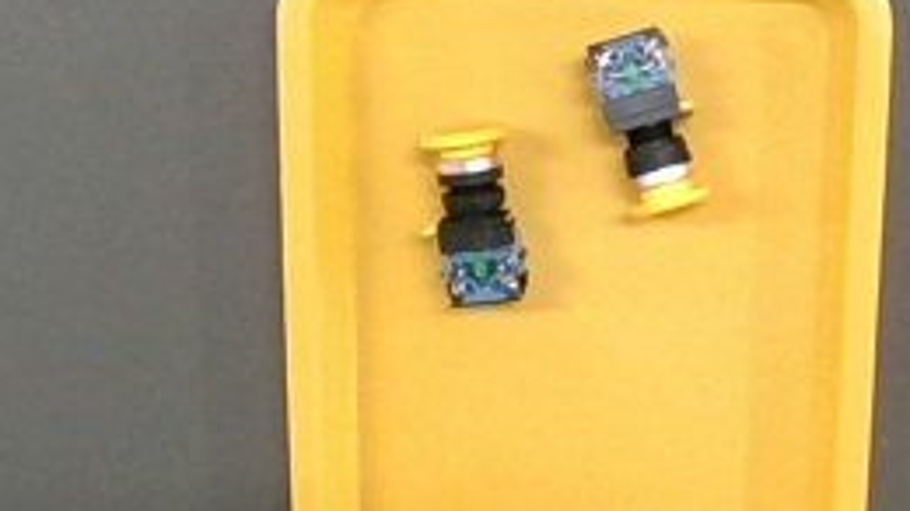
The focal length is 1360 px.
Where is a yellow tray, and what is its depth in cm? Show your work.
Pixel: (369, 498)
Edge pixels: (285, 299), (877, 312)
Apparent size = sqrt((877 - 285)**2 + (312 - 299)**2) = 592 px
Real size ~ 26.7 cm
Distance from the camera = focal length * real size / apparent size = 1360 * 26.7 / 592 = 61.3 cm
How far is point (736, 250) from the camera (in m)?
0.628
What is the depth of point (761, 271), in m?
0.630
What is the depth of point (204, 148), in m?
0.634
